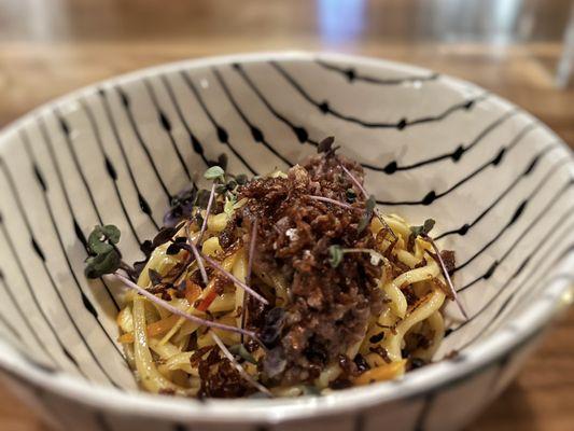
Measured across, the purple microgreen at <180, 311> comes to two millimetres.
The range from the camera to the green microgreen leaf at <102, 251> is two hundred ninety-one millimetres.
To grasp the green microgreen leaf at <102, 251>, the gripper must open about ten millimetres.
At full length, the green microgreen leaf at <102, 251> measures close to seventeen millimetres.
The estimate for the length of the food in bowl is one hundred nine millimetres.
